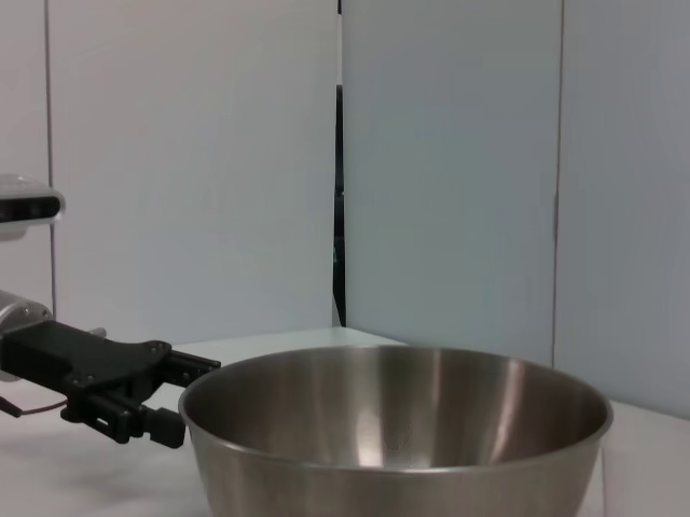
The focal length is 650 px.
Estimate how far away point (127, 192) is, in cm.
85.2
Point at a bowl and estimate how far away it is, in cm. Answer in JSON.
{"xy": [394, 436], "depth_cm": 44.3}
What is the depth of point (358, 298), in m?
1.036
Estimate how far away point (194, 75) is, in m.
0.888
